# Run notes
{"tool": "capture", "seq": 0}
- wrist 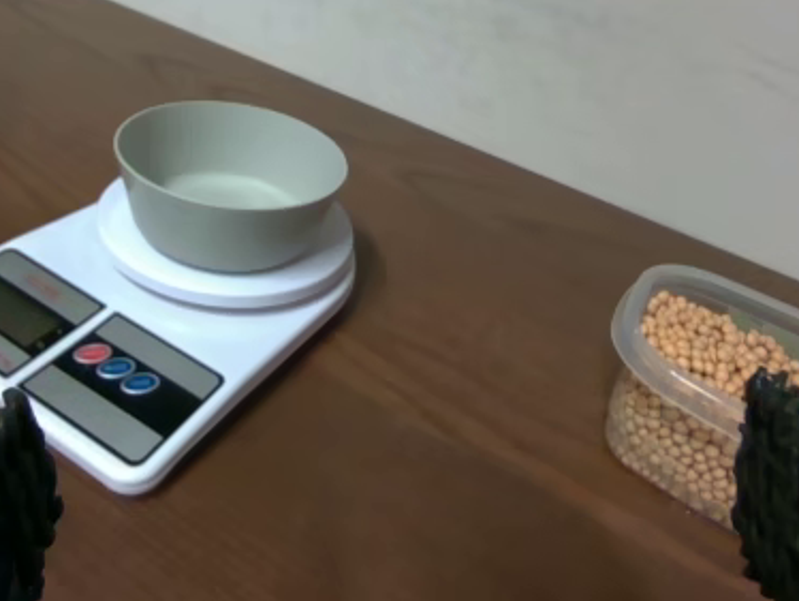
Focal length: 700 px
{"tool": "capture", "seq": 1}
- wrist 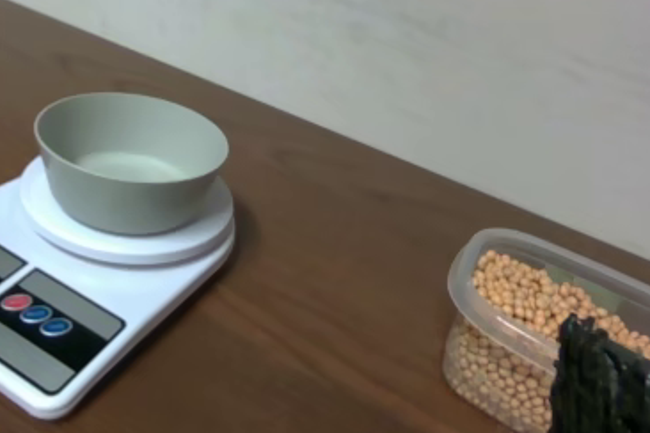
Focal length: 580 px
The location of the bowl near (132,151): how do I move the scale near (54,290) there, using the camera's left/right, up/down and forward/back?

right 2.3 cm, up 8.3 cm and forward 9.5 cm

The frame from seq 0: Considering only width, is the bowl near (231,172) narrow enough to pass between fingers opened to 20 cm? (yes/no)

yes

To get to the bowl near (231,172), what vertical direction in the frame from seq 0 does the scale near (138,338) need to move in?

up

